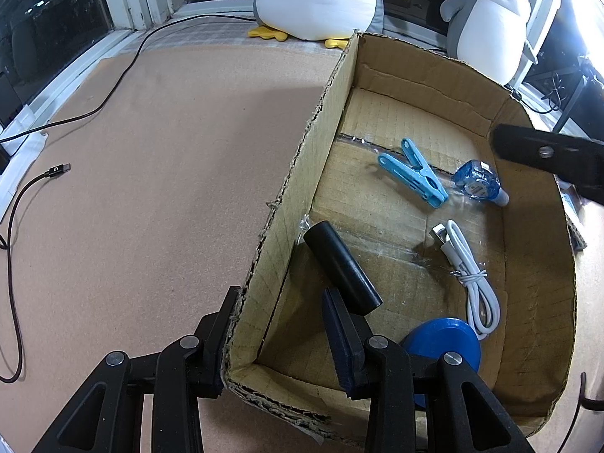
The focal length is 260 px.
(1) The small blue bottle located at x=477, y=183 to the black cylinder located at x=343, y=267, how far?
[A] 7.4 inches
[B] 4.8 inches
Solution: [B] 4.8 inches
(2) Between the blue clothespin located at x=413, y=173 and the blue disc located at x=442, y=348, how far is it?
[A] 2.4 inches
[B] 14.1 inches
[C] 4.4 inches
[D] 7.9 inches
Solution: [C] 4.4 inches
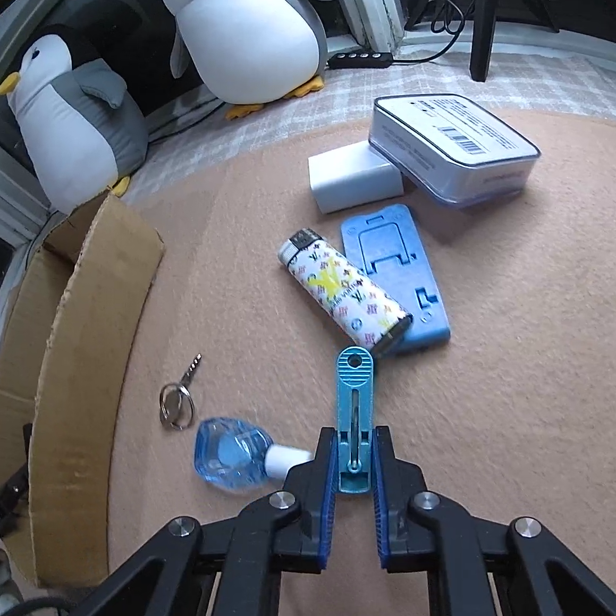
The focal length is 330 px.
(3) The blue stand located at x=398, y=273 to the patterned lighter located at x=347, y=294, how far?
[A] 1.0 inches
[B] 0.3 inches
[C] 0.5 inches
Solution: [A] 1.0 inches
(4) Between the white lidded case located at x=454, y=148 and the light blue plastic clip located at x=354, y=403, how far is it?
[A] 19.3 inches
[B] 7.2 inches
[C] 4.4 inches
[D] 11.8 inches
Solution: [C] 4.4 inches
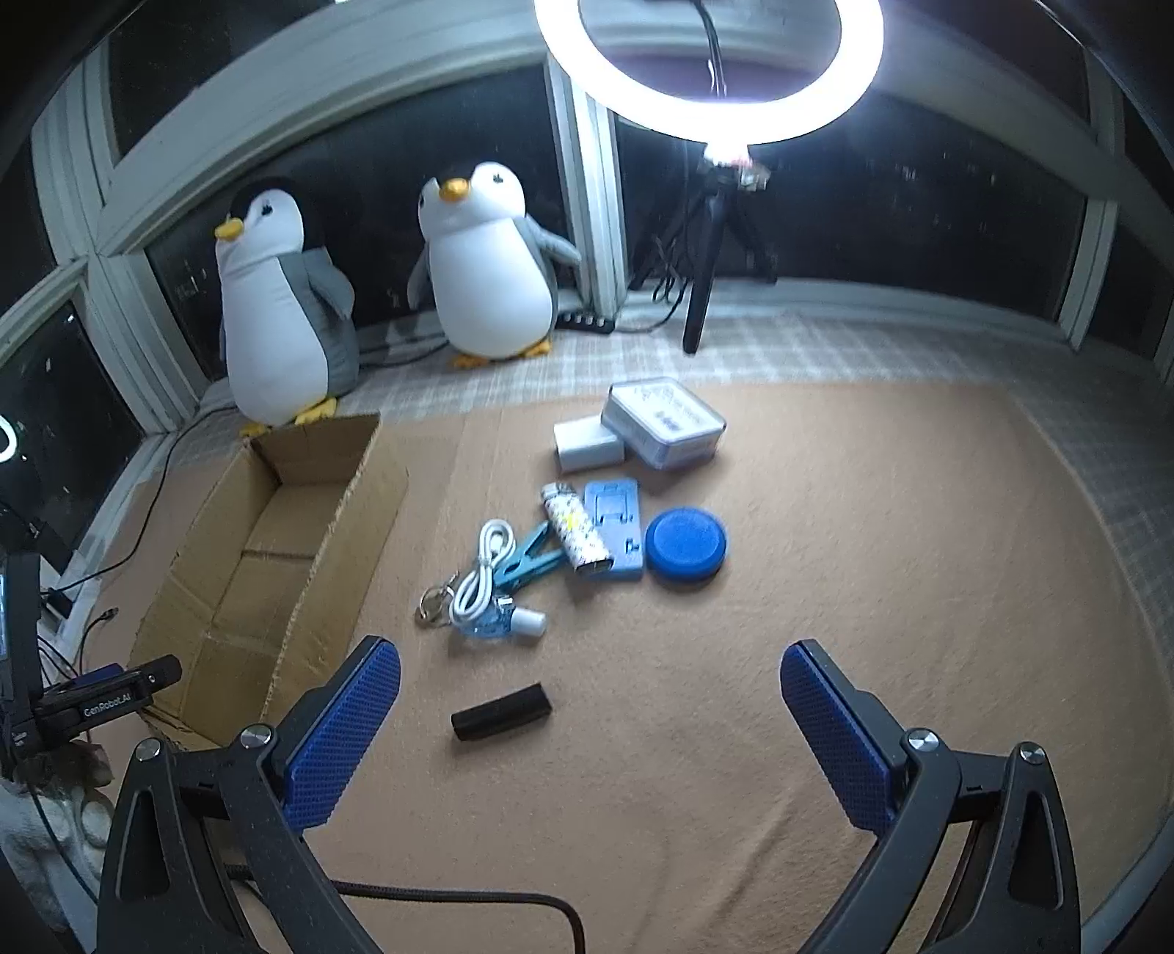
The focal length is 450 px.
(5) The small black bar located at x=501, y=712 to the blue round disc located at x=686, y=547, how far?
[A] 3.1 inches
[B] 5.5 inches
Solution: [B] 5.5 inches
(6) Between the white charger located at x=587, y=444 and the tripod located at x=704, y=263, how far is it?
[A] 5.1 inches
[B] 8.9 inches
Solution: [B] 8.9 inches
